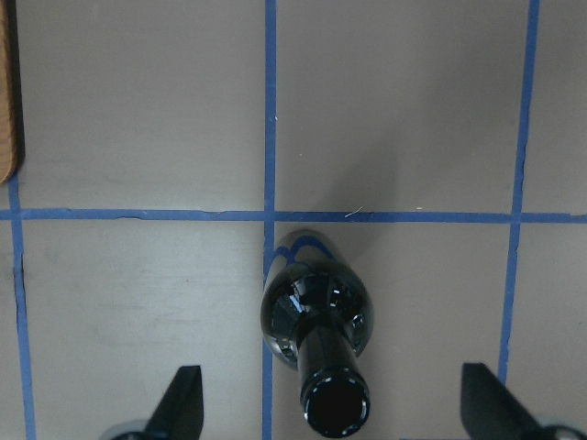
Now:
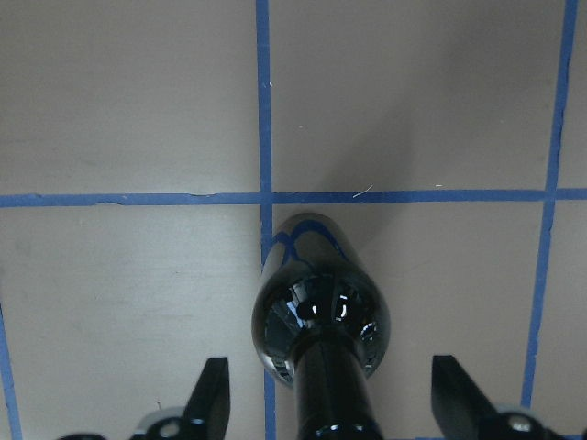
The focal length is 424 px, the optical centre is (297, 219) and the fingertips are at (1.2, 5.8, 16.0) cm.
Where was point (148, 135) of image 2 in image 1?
[168, 159]
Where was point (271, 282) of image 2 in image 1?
[276, 281]
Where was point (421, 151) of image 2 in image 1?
[404, 178]
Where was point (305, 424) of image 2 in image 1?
[305, 385]
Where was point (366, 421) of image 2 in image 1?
[356, 377]
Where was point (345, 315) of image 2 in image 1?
[338, 303]
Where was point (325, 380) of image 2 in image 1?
[320, 349]
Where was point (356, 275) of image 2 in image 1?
[347, 275]
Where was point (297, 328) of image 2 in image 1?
[297, 314]
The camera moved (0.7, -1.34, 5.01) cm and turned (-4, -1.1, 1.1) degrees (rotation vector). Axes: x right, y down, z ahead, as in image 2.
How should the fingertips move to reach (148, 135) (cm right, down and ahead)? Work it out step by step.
Match in image 1: (168, 159)
Lens distortion: small
Corrected for the turn = (168, 159) rotated by (4, 1.1, -1.1) degrees = (174, 131)
Parallax in x = 174 - 148 = 26 px
Pixels from centre = 174 - 297 = -123 px
Depth = (focal length * move right - pixels from centre * move ahead) / parallax = (424 * 0.7 - (-123) * 5.01) / 26 = (296.8 - (-616.23)) / 26 = 913.03 / 26 = 35.1 cm
Right of the camera = (x - centre x) * depth / focal length = (148 - 297) * 35.1 / 424 = -12.3 cm
Down from the camera = (y - centre y) * depth / focal length = (135 - 219) * 35.1 / 424 = -7.0 cm
Offset = (right, down, depth) - fingertips = (-12.3, -7.0, 35.1) - (1.2, 5.8, 16.0) = (-13.5, -12.8, 19.1) cm
If I closed now, would that point be between the fingertips? no
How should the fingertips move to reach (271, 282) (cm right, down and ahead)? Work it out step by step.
Match in image 1: (276, 281)
Lens distortion: small
Corrected for the turn = (276, 281) rotated by (4, 1.1, -1.1) degrees = (285, 251)
Parallax in y = 251 - 282 = -31 px
Pixels from centre = 251 - 219 = 32 px
Depth = (focal length * move down - pixels from centre * move ahead) / parallax = (424 * (-1.34) - 32 * 5.01) / (-31) = (-568.16 - 160.32) / (-31) = -728.48 / (-31) = 23.5 cm
Right of the camera = (x - centre x) * depth / focal length = (271 - 297) * 23.5 / 424 = -1.4 cm
Down from the camera = (y - centre y) * depth / focal length = (282 - 219) * 23.5 / 424 = 3.5 cm
Offset = (right, down, depth) - fingertips = (-1.4, 3.5, 23.5) - (1.2, 5.8, 16.0) = (-2.6, -2.3, 7.5) cm
If I closed now, would that point be between the fingertips? no
